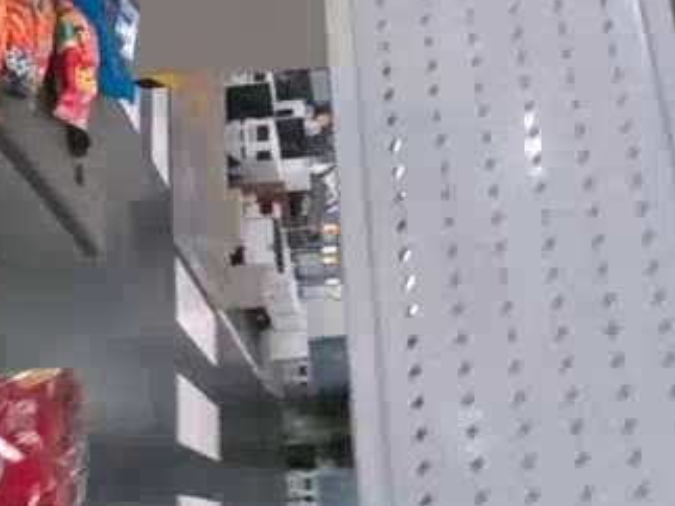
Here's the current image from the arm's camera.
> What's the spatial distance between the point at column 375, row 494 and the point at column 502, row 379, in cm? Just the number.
8.6
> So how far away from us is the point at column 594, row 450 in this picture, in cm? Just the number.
41.1
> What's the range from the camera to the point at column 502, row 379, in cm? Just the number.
42.4
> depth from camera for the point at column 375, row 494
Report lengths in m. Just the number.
0.401
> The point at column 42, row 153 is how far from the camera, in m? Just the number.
1.448
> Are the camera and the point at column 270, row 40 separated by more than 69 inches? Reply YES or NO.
YES
